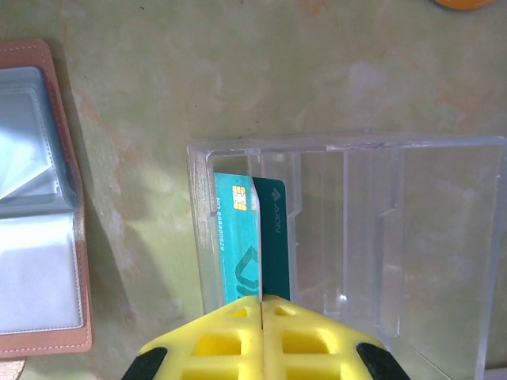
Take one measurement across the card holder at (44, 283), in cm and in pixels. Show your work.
Actual span ≈ 15.9 cm
Edge pixels: (45, 45), (45, 353)
Span in pixels = 353 - 45 = 308 px
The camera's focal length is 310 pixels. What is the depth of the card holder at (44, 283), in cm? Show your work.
Distance = focal length * actual span / span in pixels = 310 * 15.9 / 308 = 16.0 cm
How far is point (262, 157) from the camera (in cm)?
16.0
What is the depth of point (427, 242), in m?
0.172
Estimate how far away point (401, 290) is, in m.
0.179
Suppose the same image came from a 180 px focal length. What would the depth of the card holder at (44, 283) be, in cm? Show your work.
Distance = focal length * actual span / span in pixels = 180 * 15.9 / 308 = 9.3 cm
